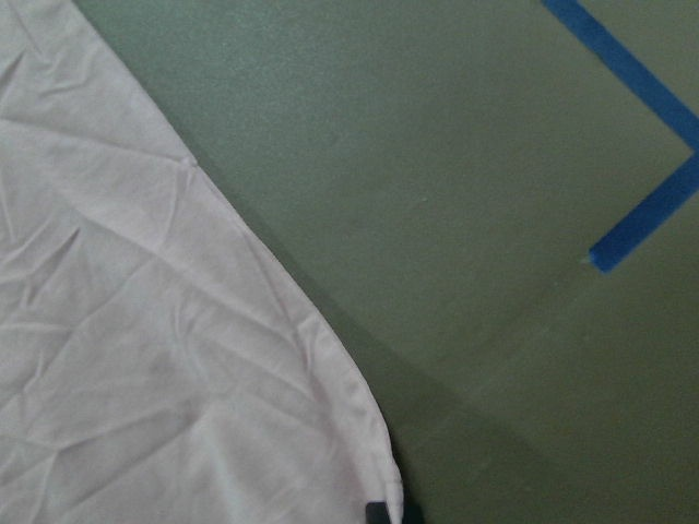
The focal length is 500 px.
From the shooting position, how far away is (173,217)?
0.596ft

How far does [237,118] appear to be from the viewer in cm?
18.7

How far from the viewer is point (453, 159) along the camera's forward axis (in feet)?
0.60

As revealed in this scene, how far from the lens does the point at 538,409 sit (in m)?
0.17

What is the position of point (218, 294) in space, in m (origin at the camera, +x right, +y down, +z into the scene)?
(-0.046, 0.012, 0.177)

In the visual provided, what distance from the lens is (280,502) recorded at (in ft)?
0.54

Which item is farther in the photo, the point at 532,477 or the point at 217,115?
the point at 217,115

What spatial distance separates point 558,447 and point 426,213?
0.294ft

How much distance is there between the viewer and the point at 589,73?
0.18 m

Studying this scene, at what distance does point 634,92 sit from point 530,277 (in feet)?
0.26

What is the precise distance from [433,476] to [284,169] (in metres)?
0.12

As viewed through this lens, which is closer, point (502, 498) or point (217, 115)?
point (502, 498)

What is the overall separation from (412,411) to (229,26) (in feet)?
0.51

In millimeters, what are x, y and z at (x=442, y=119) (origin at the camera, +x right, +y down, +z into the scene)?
(33, -51, 184)

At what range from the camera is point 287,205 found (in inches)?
7.15

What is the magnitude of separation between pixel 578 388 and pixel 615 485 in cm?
3.3

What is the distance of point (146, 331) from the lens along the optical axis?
17.6 centimetres

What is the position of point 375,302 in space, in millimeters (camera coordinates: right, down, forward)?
(8, 15, 176)

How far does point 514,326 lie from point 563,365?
0.066 ft

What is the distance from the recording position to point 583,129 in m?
0.18
